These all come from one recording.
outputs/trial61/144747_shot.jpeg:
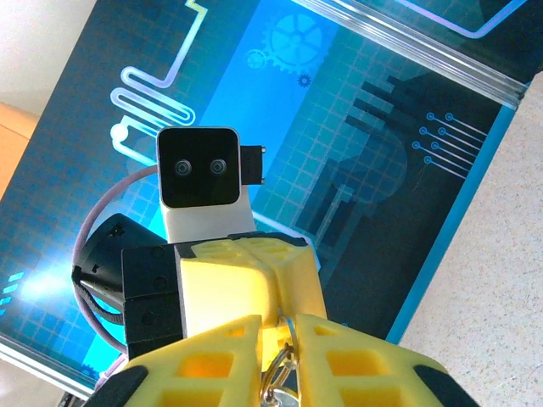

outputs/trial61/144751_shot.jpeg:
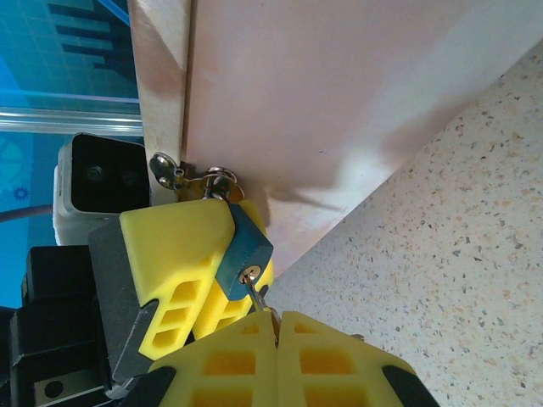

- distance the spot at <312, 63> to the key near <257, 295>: 7.4 cm
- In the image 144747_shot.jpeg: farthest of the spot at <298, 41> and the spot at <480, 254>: the spot at <298, 41>
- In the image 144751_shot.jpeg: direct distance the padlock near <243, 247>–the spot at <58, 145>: 86.2 cm
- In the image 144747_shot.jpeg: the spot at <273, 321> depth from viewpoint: 9.5 cm
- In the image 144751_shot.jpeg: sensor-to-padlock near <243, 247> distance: 10.6 cm
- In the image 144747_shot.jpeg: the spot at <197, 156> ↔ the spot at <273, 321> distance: 10.5 cm
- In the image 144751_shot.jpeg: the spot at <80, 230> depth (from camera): 16.8 cm
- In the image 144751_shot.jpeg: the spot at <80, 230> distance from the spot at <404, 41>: 16.7 cm
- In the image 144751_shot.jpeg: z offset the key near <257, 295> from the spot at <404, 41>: 4.2 cm
